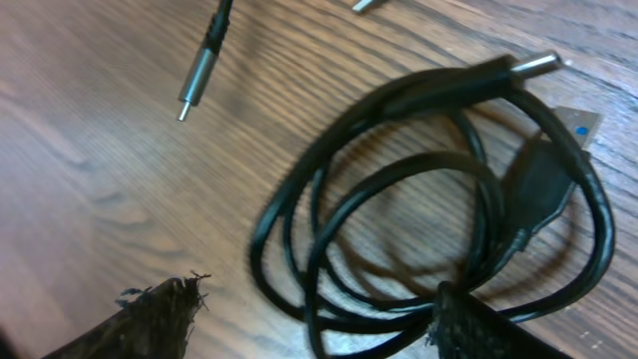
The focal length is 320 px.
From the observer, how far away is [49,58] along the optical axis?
22.1 cm

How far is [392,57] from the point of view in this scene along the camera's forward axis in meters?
0.12

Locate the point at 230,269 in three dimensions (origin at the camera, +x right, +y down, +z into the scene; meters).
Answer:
(-0.044, 0.047, 0.167)

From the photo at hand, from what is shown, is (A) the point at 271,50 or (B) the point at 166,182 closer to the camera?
(A) the point at 271,50

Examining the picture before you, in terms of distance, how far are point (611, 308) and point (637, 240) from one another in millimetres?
23

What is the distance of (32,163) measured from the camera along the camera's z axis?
0.792 ft

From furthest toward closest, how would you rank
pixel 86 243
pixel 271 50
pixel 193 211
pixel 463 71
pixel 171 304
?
pixel 86 243, pixel 193 211, pixel 271 50, pixel 463 71, pixel 171 304

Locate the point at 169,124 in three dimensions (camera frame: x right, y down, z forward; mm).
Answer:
(-81, -30, 178)

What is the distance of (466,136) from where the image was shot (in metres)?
0.11

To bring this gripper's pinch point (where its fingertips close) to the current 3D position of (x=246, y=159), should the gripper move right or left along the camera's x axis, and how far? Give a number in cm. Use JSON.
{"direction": "left", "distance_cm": 3.4}

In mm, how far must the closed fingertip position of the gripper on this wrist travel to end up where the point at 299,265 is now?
55

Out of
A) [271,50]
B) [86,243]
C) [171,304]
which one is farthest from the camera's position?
[86,243]

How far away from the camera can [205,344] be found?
0.18m

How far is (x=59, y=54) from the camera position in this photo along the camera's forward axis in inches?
8.53

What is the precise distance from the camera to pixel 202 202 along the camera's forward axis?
0.563 feet

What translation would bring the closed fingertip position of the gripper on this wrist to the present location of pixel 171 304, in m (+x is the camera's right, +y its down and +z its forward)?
(-0.036, -0.003, -0.015)

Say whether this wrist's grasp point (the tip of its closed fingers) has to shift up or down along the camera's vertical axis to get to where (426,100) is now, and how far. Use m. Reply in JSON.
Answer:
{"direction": "up", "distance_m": 0.060}

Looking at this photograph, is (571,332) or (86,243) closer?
(571,332)

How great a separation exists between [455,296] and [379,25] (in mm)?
101

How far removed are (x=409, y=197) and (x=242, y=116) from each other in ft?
0.28

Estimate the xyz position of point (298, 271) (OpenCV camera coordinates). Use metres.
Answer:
(-0.008, 0.042, 0.143)

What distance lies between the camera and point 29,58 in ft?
0.76

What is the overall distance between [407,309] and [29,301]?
30.1cm

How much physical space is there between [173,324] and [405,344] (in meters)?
0.09

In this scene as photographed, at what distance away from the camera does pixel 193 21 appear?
165 millimetres

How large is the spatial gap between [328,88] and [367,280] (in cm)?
8.3

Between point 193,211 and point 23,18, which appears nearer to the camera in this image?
point 193,211
